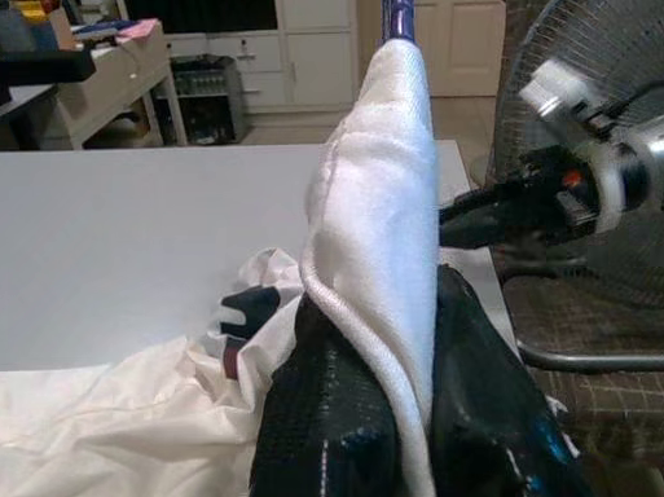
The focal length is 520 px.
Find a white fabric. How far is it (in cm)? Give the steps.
Location: (369, 259)
Endpoints: (311, 297), (435, 297)
Size in the image = 435 − 311 = 124 px
Real size ≈ 1.7 cm
Depth = focal length × real size ÷ size in the image = 520 × 1.7 ÷ 124 = 7.1 cm
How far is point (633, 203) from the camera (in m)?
0.325
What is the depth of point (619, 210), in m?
0.316
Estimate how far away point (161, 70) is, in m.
1.409
